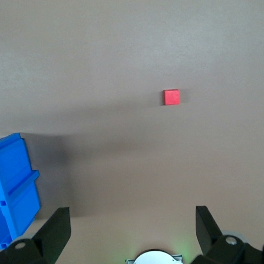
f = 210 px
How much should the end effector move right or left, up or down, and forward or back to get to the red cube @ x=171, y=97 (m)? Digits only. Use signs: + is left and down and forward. (-0.074, -0.104, +0.373)
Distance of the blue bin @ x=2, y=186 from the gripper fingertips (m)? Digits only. 0.427
